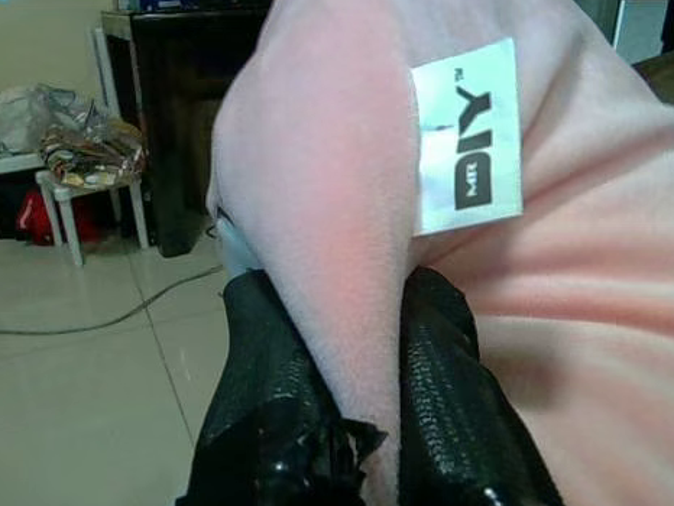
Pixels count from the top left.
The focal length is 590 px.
Estimate how far the surface at x=655, y=276 lies from the surface at x=634, y=226 in the physical scene. Use metres.
Answer:
approx. 0.010m
Locate the white label with one point.
Answer:
x=469, y=136
